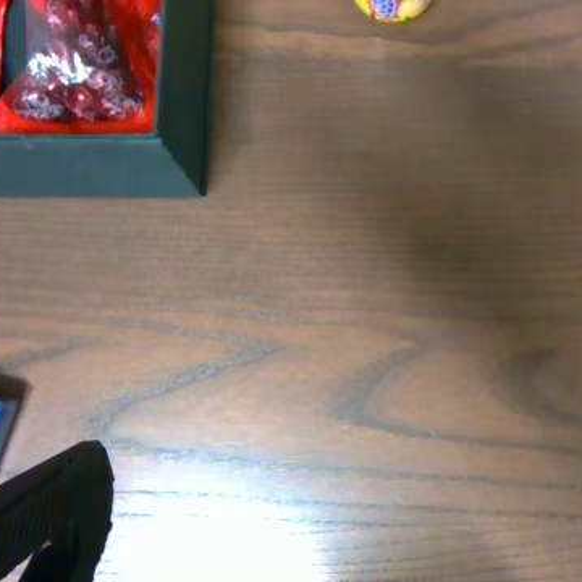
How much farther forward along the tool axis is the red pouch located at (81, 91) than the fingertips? 22.1 centimeters
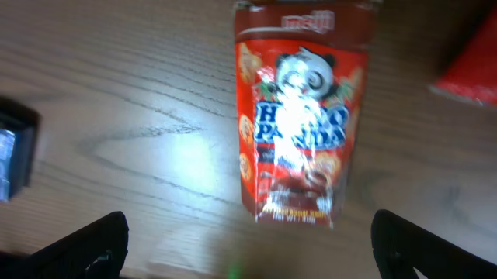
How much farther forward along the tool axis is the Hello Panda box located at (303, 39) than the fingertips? 6.6 centimeters
